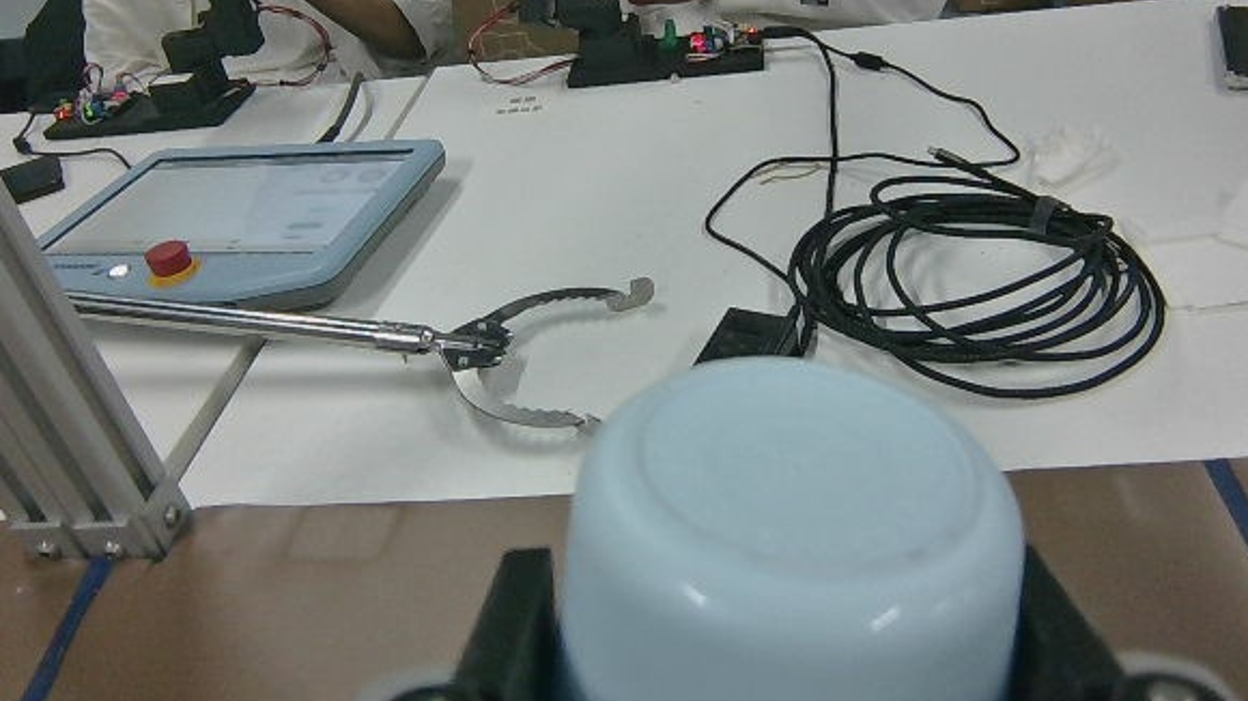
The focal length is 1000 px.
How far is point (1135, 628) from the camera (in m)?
0.361
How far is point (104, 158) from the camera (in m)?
0.983
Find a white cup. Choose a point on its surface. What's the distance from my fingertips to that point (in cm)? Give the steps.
Where the fingertips would meet: pixel (766, 594), depth ≈ 16.0 cm
White cup: pixel (797, 558), depth ≈ 11.1 cm
Ahead = object depth - fingertip depth = 11.1 - 16.0 = -4.9 cm
Right of the fingertips ≈ 0.0 cm
Down from the fingertips ≈ -2.2 cm
Total distance = sqrt(ahead^2 + right^2 + down^2) = sqrt((-4.9)^2 + 0.0^2 + (-2.2)^2) = 5.4 cm
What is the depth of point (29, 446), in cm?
40.1
